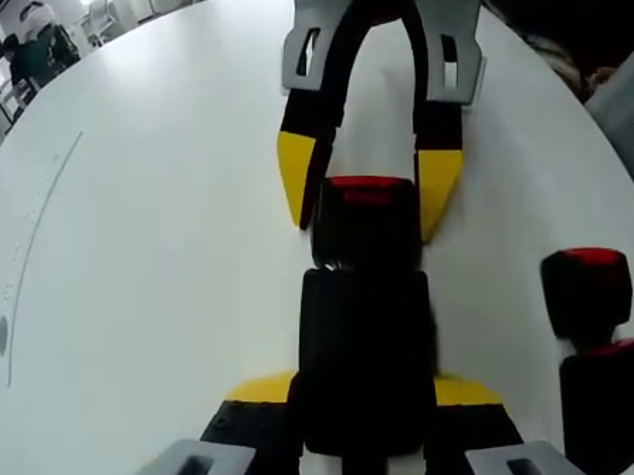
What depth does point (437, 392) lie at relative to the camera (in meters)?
0.085

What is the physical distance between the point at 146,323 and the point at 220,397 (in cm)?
6.2

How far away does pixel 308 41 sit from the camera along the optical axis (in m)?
0.128

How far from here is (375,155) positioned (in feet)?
0.598

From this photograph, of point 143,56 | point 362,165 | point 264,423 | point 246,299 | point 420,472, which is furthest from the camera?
point 143,56

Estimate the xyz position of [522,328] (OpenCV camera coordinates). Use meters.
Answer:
(0.102, 0.048, 0.121)

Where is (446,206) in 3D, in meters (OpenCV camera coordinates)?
(0.073, -0.018, 0.159)

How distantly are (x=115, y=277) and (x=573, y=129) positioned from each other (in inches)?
14.82

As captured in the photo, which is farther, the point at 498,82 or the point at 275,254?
the point at 498,82

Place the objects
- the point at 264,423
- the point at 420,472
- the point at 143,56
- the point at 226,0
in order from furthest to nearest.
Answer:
the point at 226,0 → the point at 143,56 → the point at 420,472 → the point at 264,423

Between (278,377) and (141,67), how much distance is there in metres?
0.434

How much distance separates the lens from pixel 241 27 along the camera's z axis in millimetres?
323

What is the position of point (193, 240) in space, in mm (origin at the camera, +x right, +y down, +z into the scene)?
(-74, 2, 170)

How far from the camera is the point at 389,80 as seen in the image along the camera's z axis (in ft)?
0.725

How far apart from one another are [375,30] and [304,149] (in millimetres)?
241

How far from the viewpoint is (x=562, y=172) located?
16.0cm

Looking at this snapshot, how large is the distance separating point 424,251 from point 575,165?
153 mm

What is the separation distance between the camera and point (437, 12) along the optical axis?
0.337 feet

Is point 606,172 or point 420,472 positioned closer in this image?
point 420,472

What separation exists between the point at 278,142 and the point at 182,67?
0.834 feet

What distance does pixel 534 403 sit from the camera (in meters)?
0.102

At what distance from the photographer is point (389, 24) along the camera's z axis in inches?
11.06

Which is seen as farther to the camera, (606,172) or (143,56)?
(143,56)
